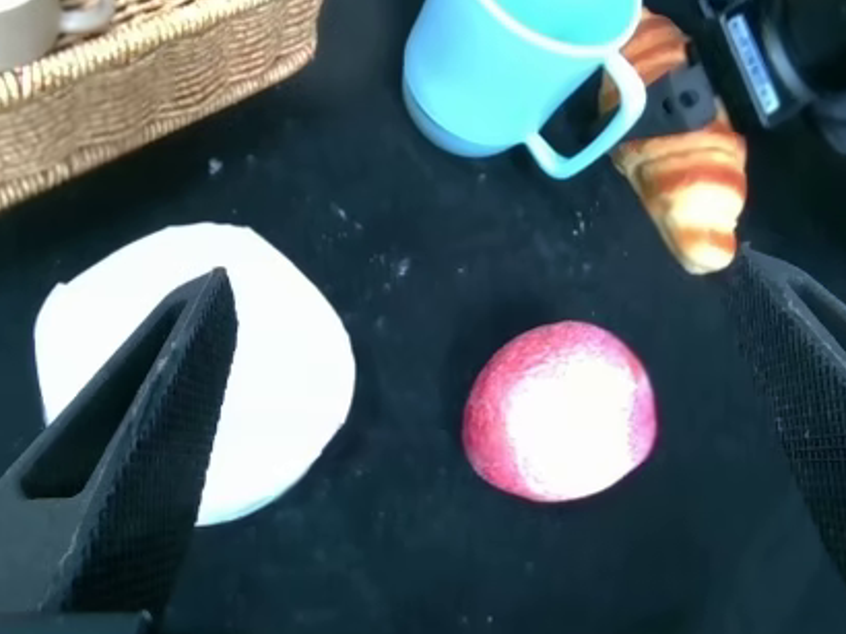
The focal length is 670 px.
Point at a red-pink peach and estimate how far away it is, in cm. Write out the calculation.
Pixel: (560, 414)
Edge pixels: (468, 459), (645, 370)
Apparent size = √((645 − 468)² + (459 − 370)²) = 198 px
Actual size ≈ 7.5 cm
Depth = focal length × actual size ÷ apparent size = 670 × 7.5 ÷ 198 = 25.4 cm
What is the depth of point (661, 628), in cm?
27.9
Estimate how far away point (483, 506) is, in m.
0.271
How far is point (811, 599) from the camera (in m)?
0.307
